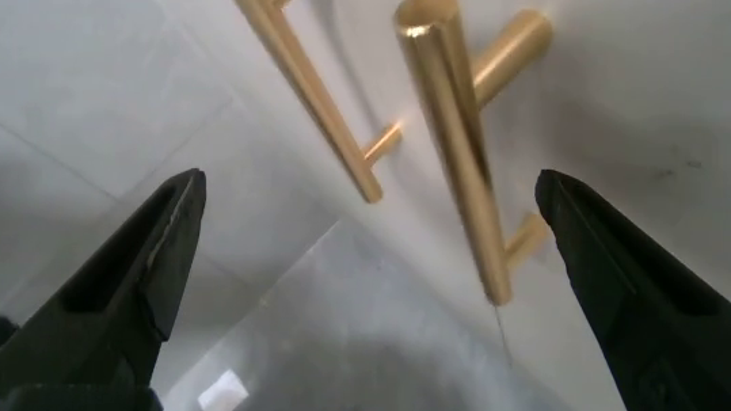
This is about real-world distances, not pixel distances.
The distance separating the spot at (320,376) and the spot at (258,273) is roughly 0.225 metres.
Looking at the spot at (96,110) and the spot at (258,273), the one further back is the spot at (258,273).
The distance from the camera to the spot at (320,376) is 0.822 metres.
